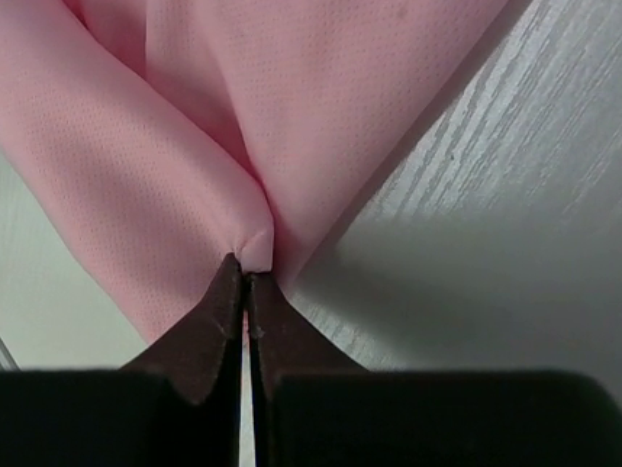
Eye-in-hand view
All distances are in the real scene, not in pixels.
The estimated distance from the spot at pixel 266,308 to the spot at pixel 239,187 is 40 mm.
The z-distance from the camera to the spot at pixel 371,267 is 132 mm.
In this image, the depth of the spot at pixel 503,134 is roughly 106 mm.
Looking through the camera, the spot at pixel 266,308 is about 107 mm away.
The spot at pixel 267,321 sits 101 mm from the camera.
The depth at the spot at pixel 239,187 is 137 mm.
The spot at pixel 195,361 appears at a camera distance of 82 mm.
